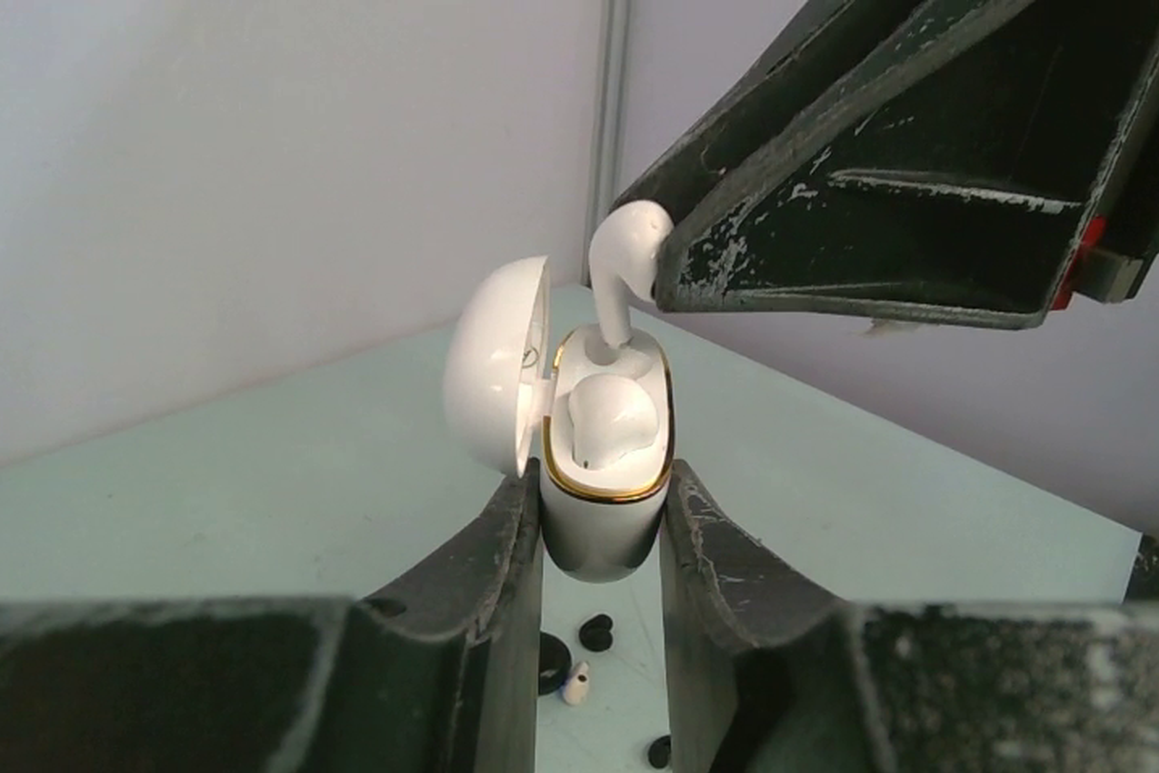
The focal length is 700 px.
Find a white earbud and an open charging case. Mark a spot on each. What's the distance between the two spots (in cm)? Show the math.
White earbud: pixel (627, 256), depth: about 12.1 cm
Open charging case: pixel (603, 531), depth: about 11.5 cm
Difference across the image: about 4.7 cm
Depth difference = 12.1 - 11.5 = 0.6 cm
Straight-line distance = sqrt(difference across the image^2 + depth difference^2) = sqrt(4.7^2 + 0.6^2) = 4.7 cm
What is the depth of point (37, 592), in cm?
44.3
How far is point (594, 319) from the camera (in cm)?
88.0
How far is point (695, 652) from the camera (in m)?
0.081
